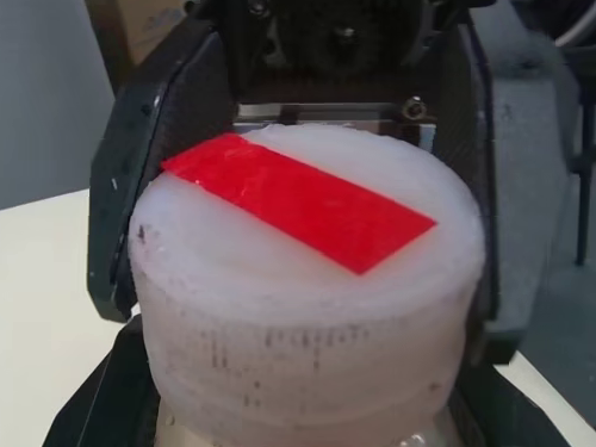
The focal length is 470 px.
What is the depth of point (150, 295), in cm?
5.7
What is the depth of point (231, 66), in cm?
10.2
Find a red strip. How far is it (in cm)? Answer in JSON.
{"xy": [352, 224], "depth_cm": 5.6}
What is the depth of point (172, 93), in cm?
7.8
